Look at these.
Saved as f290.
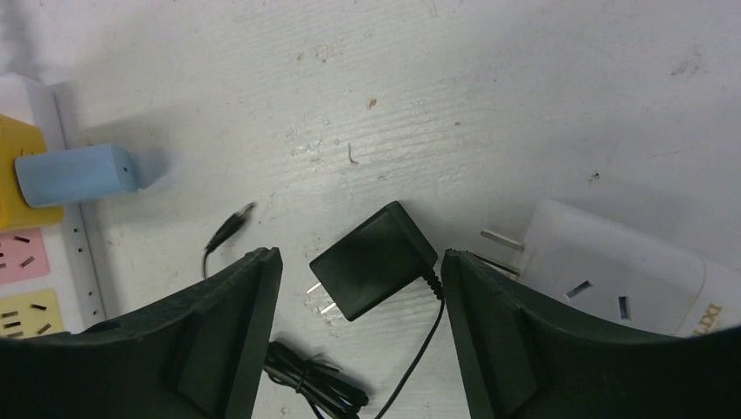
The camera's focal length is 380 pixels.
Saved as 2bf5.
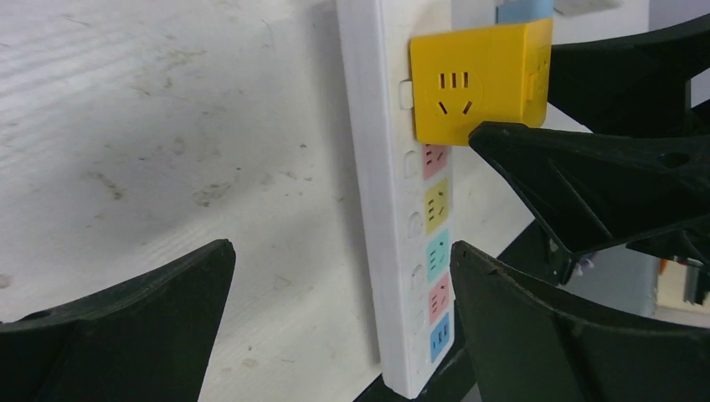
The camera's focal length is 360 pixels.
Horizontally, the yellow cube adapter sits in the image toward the right.
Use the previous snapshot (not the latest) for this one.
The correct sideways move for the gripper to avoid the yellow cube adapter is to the right.
